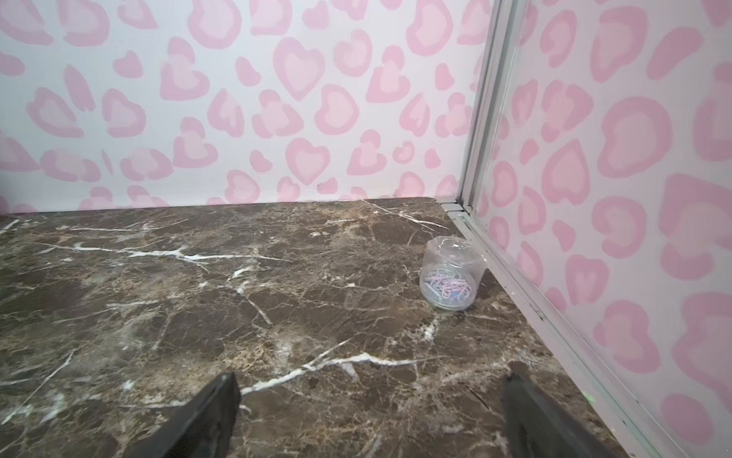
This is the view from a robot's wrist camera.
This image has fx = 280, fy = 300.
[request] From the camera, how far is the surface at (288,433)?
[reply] 196 mm
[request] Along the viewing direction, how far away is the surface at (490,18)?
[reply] 420 mm
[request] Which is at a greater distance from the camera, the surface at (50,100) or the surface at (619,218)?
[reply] the surface at (50,100)
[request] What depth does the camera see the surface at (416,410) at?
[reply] 210 mm
